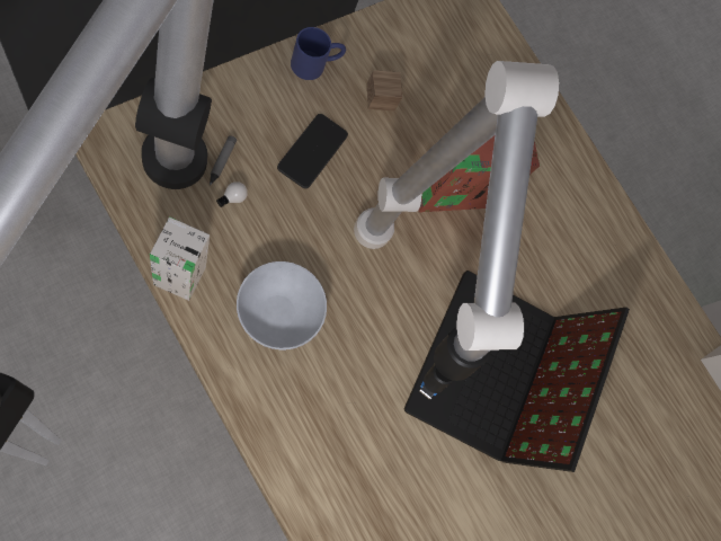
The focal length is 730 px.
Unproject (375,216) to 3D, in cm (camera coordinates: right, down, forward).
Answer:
(2.7, -9.4, 129.8)

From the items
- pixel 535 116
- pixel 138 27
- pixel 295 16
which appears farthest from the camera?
pixel 295 16

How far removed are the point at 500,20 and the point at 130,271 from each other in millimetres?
1153

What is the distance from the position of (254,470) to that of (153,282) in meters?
0.361

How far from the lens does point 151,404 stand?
1921mm

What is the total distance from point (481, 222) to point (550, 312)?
0.222m

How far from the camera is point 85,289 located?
1.962 metres

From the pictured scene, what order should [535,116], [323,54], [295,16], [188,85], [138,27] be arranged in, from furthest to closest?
[295,16]
[323,54]
[188,85]
[138,27]
[535,116]

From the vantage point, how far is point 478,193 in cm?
137.2

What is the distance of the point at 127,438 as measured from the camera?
1884 millimetres

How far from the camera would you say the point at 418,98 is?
1.504m

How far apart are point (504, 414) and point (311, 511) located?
389 millimetres

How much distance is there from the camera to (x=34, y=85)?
5.532ft

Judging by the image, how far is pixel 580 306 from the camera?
4.786 ft

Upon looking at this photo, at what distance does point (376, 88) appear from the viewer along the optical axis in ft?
4.669

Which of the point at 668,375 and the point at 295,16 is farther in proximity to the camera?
the point at 295,16

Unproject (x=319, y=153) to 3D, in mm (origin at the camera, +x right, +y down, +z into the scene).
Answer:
(-79, -224, 1409)

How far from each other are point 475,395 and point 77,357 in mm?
1104

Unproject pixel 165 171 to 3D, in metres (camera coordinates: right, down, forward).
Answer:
(-0.346, -0.174, 1.300)

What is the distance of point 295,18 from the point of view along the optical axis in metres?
2.063

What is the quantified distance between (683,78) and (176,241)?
219.8 cm

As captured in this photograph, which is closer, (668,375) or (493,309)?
(493,309)
